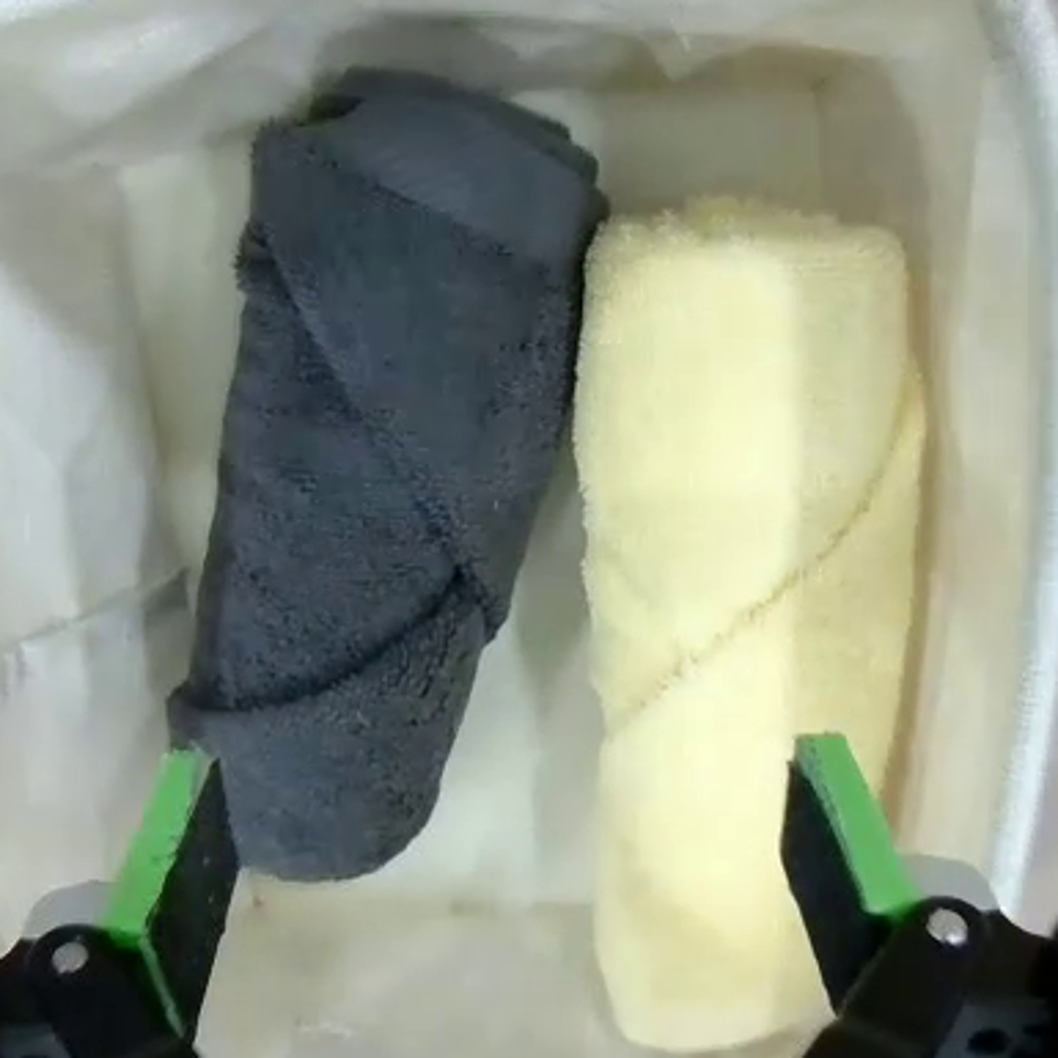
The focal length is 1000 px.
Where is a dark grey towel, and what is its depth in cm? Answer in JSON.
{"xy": [386, 449], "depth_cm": 21.9}
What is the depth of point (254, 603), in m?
0.23
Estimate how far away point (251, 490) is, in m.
0.23
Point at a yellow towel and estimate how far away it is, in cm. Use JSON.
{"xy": [757, 586], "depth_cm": 20.9}
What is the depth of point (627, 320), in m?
0.21
